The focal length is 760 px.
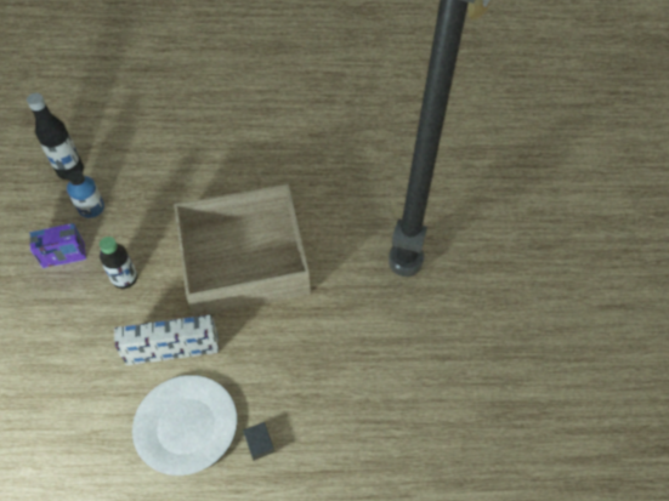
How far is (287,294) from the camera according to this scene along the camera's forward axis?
1543 millimetres

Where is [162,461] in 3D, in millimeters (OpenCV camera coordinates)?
(-305, 376, 1382)

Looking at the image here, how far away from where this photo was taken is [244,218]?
5.431 feet

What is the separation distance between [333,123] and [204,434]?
782mm

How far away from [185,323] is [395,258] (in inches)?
17.29

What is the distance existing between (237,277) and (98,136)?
0.502 meters

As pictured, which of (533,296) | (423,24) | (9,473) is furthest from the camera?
(423,24)

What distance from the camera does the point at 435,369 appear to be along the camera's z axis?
1.478m

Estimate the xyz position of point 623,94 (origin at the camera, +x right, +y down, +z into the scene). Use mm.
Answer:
(727, -395, 1846)

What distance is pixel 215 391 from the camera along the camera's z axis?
4.743 ft

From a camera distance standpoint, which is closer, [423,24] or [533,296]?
[533,296]

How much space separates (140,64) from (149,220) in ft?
1.512

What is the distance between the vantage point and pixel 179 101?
6.004 ft

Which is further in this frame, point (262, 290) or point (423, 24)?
point (423, 24)

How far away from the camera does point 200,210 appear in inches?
63.03

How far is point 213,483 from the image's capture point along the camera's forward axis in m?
1.374

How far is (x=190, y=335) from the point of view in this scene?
55.94 inches
